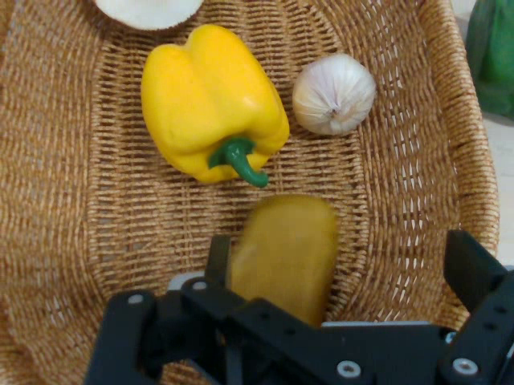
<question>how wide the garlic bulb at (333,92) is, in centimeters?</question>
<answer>4.6cm</answer>
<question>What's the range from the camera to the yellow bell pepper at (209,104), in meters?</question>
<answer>0.249m</answer>
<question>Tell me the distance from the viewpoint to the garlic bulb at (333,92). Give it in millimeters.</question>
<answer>279mm</answer>
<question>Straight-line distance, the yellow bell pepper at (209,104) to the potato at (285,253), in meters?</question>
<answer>0.089m</answer>
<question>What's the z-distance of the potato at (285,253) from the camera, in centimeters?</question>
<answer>26.2cm</answer>
